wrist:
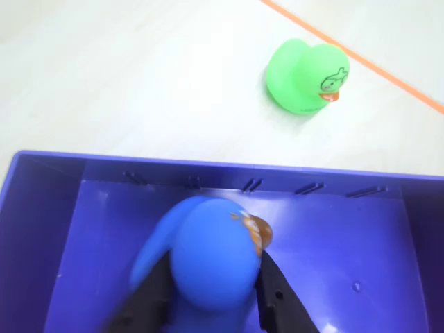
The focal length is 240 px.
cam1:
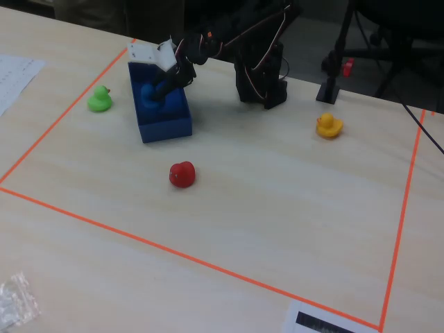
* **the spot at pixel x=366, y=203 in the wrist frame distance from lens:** 18.7 cm
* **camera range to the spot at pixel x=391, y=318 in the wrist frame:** 15.3 cm
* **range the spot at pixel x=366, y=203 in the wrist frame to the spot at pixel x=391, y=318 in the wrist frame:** 7.9 cm
